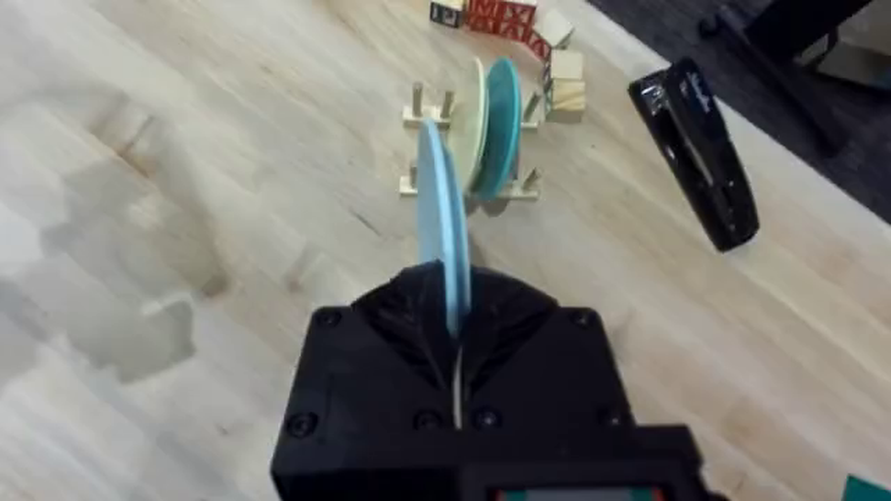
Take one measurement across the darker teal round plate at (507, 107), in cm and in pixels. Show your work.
Actual span ≈ 10.5 cm
Edges: (490, 199), (510, 60)
Span in pixels = √((510 − 490)² + (199 − 60)²) = 140 px
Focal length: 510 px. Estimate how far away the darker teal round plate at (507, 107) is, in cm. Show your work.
Distance = focal length × actual span / span in pixels = 510 × 10.5 / 140 = 38.2 cm
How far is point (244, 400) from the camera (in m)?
0.43
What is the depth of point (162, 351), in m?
0.43
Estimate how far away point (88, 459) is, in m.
0.41
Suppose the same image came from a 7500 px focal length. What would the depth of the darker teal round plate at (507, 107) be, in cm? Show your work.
Distance = focal length × actual span / span in pixels = 7500 × 10.5 / 140 = 562.5 cm
